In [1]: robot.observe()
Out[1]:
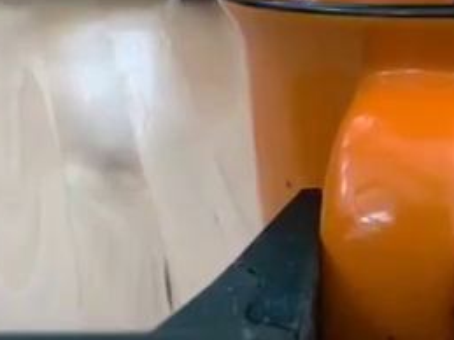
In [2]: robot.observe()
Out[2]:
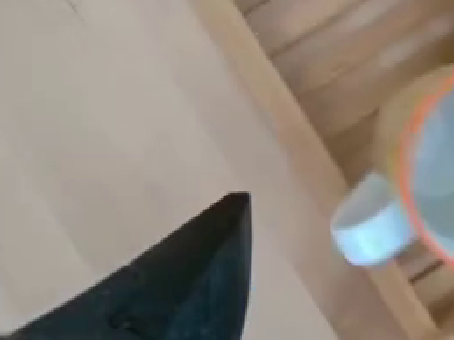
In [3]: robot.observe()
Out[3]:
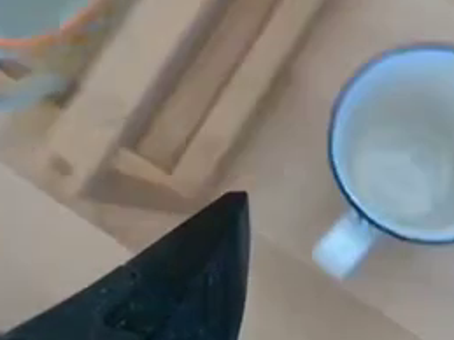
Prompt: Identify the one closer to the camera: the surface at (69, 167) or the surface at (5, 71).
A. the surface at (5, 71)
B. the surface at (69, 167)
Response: B.

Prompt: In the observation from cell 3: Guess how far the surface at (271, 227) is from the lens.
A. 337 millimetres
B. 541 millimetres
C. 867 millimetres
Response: A.

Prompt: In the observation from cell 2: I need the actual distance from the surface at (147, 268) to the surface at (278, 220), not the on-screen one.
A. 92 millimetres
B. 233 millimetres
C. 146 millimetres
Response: B.

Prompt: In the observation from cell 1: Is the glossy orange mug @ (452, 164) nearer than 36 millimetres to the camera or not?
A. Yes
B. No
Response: B.

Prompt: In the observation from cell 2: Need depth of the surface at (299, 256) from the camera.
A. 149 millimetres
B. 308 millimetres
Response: B.

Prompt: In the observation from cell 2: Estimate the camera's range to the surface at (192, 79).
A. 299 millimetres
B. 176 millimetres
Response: A.

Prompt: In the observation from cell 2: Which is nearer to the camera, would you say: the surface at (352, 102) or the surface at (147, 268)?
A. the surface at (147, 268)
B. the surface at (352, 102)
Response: A.

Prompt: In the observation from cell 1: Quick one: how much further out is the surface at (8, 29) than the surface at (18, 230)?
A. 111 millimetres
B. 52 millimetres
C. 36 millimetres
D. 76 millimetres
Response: A.

